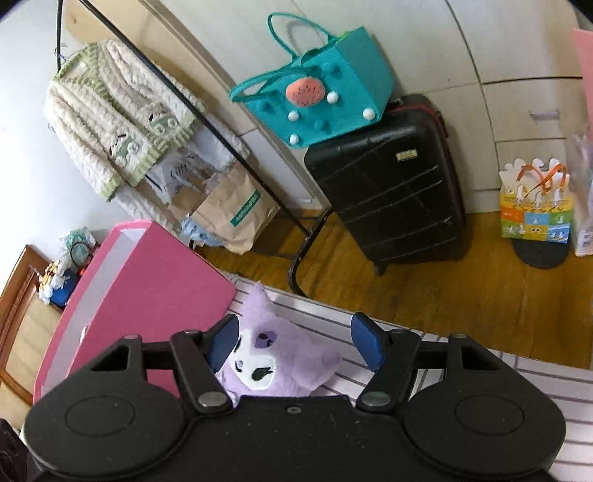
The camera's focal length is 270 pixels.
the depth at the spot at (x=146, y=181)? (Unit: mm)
It's 1046 millimeters away.

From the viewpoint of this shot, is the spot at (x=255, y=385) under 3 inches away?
No

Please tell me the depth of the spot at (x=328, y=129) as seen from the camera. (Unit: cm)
It's roughly 61.5 centimeters from the lens.

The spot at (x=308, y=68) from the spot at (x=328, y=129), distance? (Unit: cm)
~17.3 centimeters

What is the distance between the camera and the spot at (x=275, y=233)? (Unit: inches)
Roughly 58.8 inches from the viewpoint.

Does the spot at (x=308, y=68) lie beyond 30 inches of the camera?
No

